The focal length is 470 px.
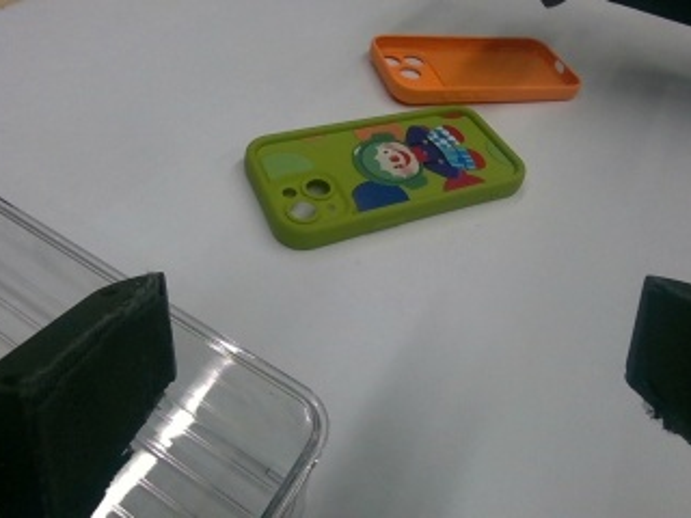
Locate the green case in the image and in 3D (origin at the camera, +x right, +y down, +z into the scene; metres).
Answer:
(385,171), at (0.022, -0.048, 0.255)

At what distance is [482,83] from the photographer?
0.342m

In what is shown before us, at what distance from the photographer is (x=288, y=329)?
20.2 centimetres

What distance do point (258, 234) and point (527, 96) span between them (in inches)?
9.00

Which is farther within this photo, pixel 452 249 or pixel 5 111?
pixel 5 111

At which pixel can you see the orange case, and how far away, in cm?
[476, 67], 35.5 cm

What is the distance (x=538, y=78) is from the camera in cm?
35.7

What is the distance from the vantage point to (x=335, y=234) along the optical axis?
22.8 centimetres

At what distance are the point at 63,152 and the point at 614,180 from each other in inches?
12.81

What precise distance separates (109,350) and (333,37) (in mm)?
350

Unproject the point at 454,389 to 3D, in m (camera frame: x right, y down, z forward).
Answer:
(0.045, 0.054, 0.192)

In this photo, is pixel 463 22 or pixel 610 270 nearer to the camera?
pixel 610 270

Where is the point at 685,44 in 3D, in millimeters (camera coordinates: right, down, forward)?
(328, -207, 438)

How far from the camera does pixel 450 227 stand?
0.250 metres

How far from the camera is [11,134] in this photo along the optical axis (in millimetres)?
258

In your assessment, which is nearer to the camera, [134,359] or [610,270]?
[134,359]

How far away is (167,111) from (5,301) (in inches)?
5.63

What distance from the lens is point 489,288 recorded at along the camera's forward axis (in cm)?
22.7

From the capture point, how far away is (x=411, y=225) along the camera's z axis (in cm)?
24.7
